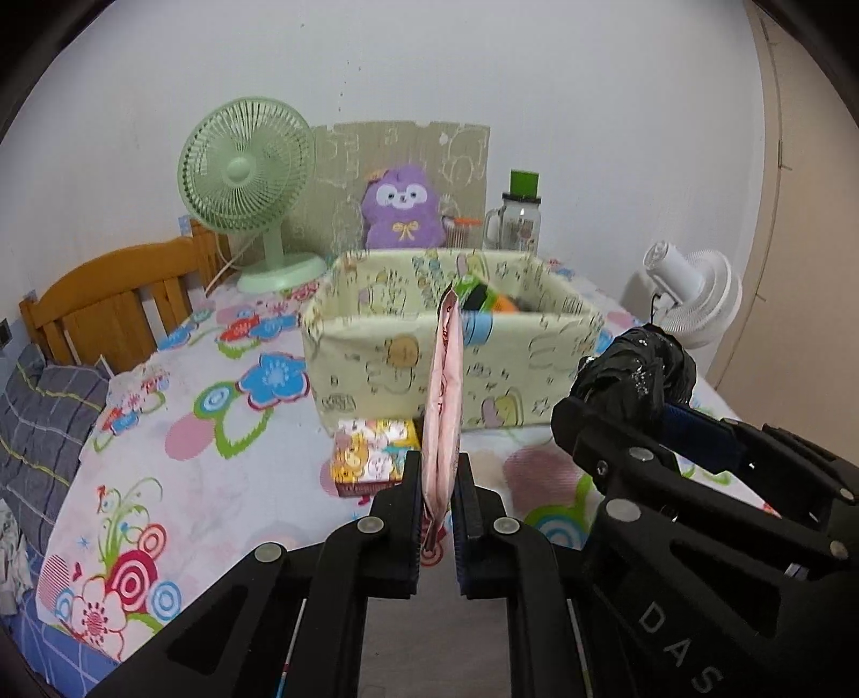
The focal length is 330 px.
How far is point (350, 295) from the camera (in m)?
0.302
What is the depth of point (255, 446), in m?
0.228
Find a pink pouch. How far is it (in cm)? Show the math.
Position in the image: (443, 417)
Edge pixels: (424, 418), (460, 421)
Apparent span = √((460 - 424)² + (421 - 418)²) = 36 px
Actual span ≈ 1.1 cm
Distance from the camera = focal length × actual span / apparent span = 330 × 1.1 / 36 = 10.1 cm
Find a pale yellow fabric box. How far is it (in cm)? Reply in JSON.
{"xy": [368, 323], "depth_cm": 18.1}
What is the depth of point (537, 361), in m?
0.208
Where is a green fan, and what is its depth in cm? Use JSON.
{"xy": [246, 163], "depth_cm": 32.2}
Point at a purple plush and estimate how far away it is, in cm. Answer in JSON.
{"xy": [401, 204], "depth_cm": 51.4}
